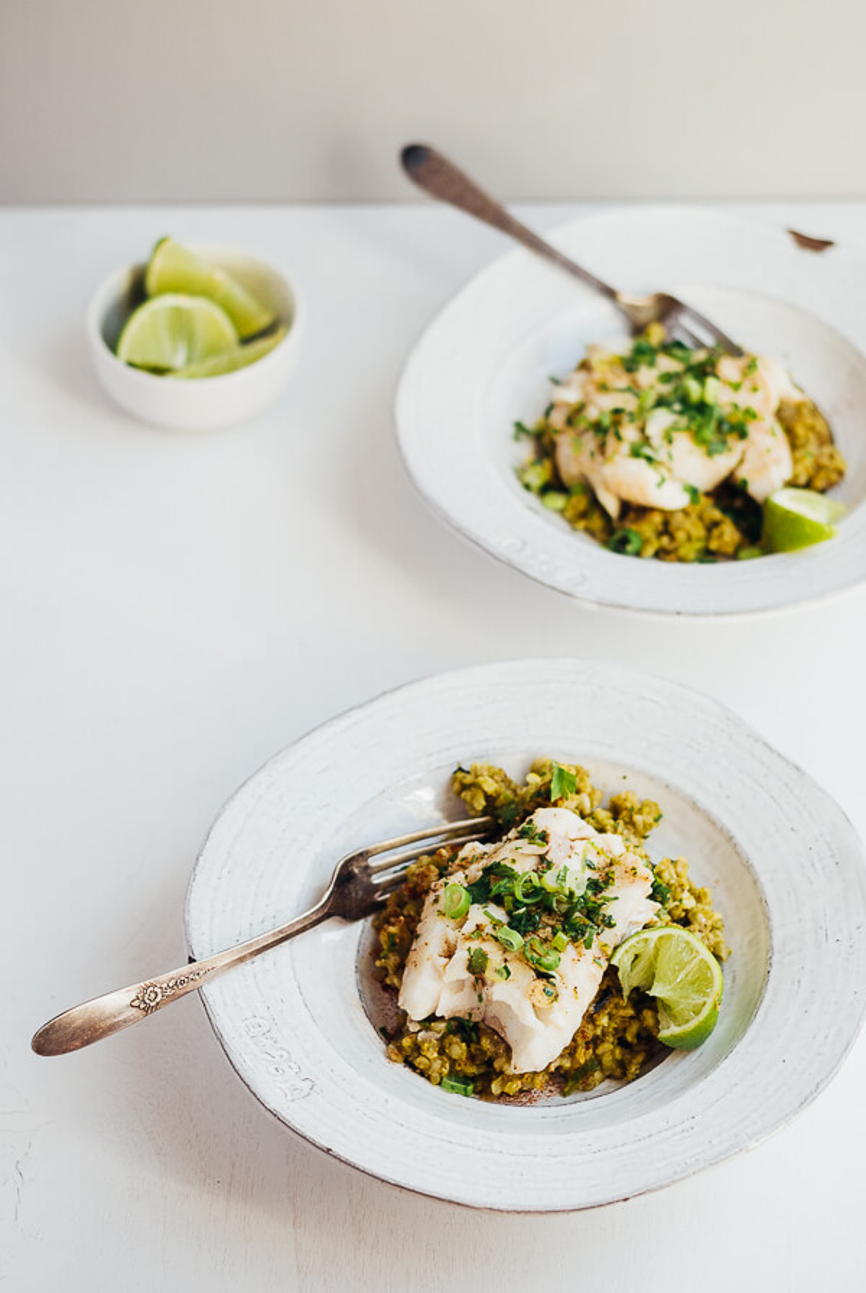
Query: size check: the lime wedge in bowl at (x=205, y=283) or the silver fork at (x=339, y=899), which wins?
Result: silver fork
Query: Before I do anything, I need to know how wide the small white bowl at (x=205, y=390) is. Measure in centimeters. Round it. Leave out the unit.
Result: 9
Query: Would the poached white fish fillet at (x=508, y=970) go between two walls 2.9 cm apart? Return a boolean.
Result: false
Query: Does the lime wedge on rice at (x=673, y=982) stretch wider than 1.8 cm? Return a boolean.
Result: true
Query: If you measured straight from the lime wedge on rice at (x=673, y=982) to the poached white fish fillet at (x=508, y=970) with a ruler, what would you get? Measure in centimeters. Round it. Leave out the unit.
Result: 5
